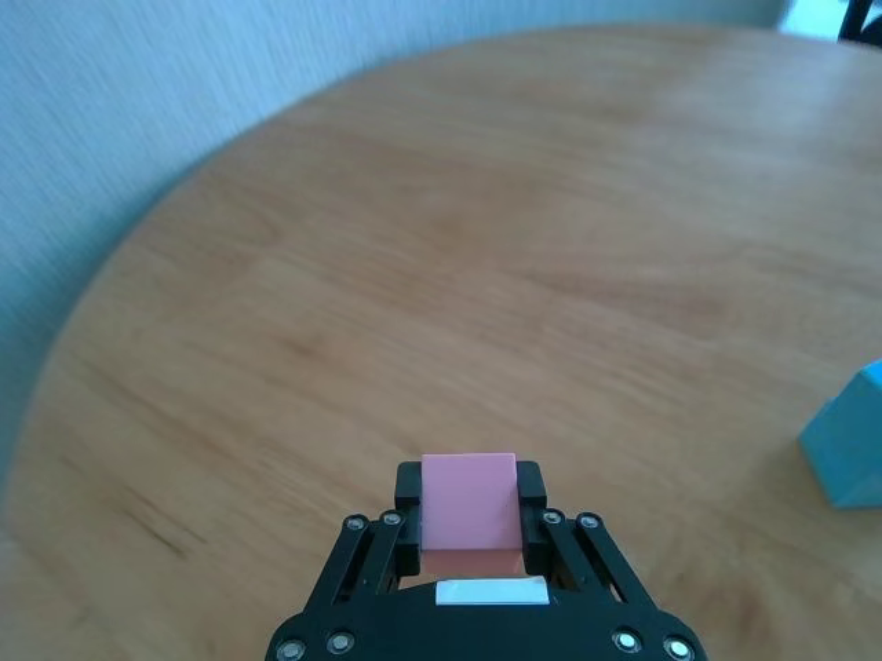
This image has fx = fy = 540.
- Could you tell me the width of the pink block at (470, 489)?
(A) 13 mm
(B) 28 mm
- B
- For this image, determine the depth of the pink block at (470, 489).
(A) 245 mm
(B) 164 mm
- B
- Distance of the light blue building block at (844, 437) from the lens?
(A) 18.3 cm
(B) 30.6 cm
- A
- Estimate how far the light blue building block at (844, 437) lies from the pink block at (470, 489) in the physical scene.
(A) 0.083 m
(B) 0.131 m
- B
